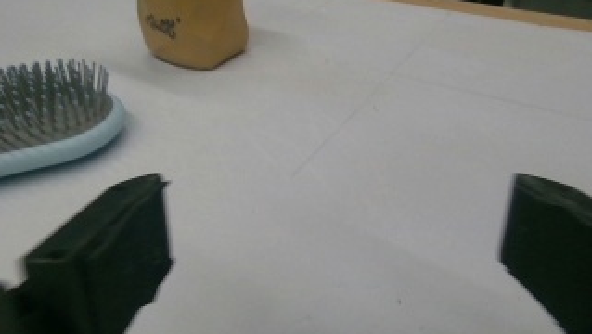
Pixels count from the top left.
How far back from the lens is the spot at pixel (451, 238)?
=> Its depth is about 0.175 meters.
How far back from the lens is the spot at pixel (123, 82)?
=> Its depth is about 0.300 meters.
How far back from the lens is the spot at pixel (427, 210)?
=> Its depth is about 0.188 meters.
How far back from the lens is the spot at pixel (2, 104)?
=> Its depth is about 0.213 meters.
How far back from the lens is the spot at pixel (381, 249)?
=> Its depth is about 0.172 meters.
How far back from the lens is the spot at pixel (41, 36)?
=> Its depth is about 0.378 meters.
